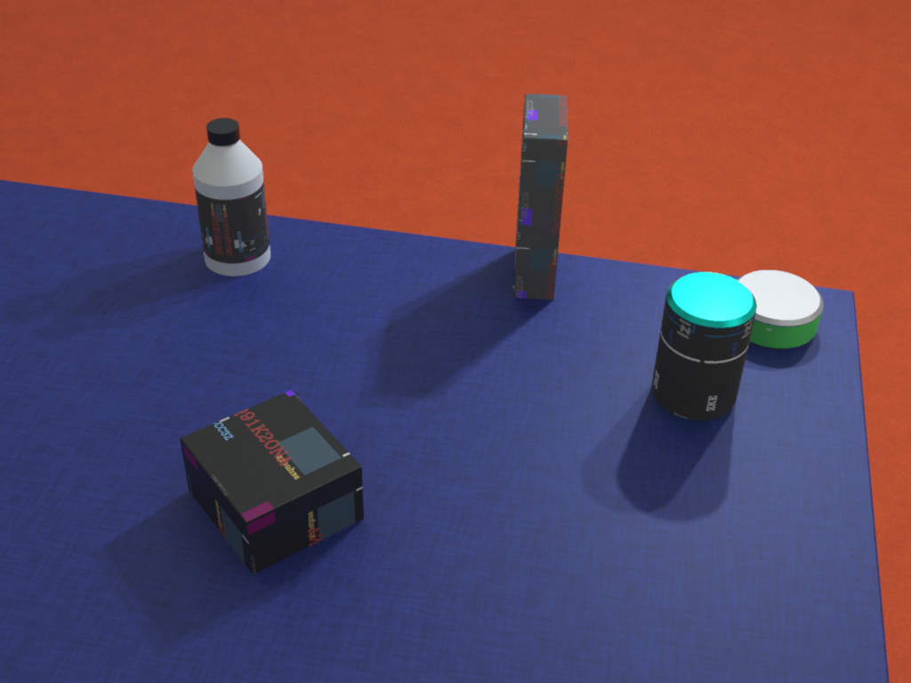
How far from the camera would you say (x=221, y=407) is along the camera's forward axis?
1039 millimetres

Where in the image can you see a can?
(703, 346)

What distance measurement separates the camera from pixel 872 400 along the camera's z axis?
223.8 cm

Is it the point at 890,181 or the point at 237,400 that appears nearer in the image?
the point at 237,400

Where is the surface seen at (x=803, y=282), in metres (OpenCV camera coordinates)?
(0.328, -0.056, 1.138)

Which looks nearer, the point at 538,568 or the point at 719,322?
the point at 538,568

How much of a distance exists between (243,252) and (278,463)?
329 mm

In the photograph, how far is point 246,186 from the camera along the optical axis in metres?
1.131

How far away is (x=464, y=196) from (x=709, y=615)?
1958 millimetres

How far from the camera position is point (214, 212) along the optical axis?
3.746 ft

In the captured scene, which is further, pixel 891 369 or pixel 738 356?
pixel 891 369

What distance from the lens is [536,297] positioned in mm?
1165

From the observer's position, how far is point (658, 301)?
116.9cm

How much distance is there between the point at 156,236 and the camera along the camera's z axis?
48.75 inches

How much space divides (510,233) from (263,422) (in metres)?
1.751

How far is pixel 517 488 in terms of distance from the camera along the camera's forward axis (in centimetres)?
97.1

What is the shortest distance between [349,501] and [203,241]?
0.381m

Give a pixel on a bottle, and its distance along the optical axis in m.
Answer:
(231,203), 1.134 m

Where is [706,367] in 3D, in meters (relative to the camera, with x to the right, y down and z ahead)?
(0.207, 0.022, 0.994)
